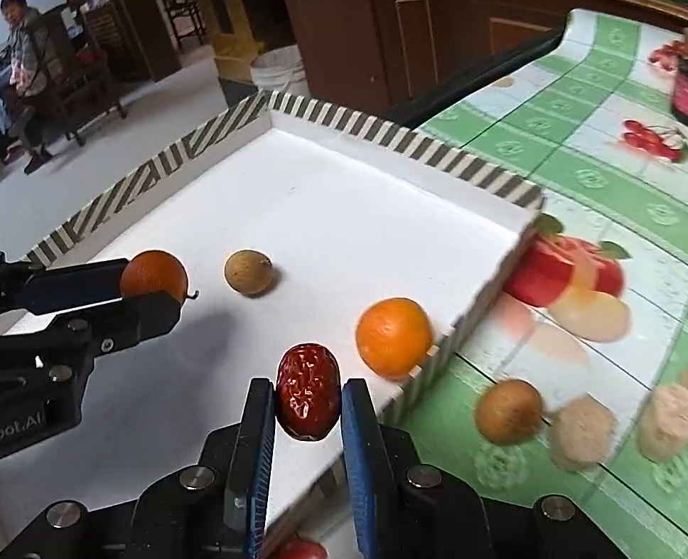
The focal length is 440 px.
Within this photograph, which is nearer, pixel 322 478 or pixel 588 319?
pixel 322 478

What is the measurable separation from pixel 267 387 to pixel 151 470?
10.6 cm

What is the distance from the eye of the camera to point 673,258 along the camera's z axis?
21.2 centimetres

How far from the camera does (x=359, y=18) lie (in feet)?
4.067

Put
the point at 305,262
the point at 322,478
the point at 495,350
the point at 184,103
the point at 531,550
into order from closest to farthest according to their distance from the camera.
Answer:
1. the point at 531,550
2. the point at 322,478
3. the point at 495,350
4. the point at 305,262
5. the point at 184,103

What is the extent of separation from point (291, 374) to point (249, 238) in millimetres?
157

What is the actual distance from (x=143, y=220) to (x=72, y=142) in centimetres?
312.6

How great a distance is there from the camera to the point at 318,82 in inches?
63.00

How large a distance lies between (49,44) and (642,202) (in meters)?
3.037

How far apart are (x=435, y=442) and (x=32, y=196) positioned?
9.422ft

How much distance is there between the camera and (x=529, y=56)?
42.3 centimetres

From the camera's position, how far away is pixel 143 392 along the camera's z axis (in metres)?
0.200

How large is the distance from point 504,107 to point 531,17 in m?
0.964

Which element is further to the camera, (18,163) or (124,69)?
(124,69)

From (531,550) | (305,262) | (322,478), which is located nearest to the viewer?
(531,550)

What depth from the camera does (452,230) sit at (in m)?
0.247

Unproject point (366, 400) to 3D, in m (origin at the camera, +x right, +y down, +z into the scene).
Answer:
(0.006, 0.031, 0.108)

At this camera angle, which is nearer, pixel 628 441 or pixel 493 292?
pixel 628 441

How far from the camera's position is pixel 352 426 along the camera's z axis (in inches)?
3.93

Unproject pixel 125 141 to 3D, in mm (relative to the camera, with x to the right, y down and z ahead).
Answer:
(-1326, -862, 2362)

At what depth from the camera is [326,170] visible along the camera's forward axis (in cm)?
29.5

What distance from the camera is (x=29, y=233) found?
1869 mm

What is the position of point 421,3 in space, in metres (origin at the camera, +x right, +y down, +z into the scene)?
(0.264, -0.856, 1.164)
